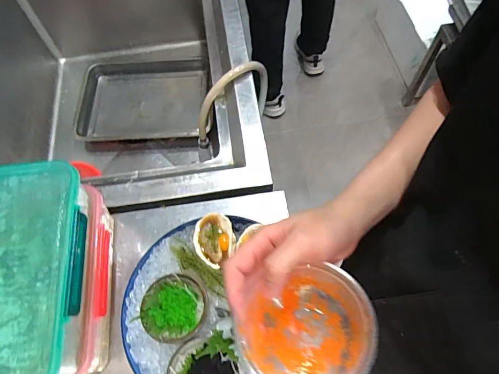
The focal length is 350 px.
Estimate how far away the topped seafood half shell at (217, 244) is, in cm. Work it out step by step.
Opposite edges: (214, 212), (214, 269)
Actual size ≈ 7.6 cm
Size in the image = 269 − 212 = 57 px
Distance = focal length × actual size / size in the image = 350 × 7.6 / 57 = 46.7 cm
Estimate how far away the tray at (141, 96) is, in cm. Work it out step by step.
Opposite edges: (79, 105), (204, 98)
Actual size ≈ 37.1 cm
Size in the image = √((204 − 79)² + (105 − 98)²) = 125 px
Distance = focal length × actual size / size in the image = 350 × 37.1 / 125 = 103.9 cm
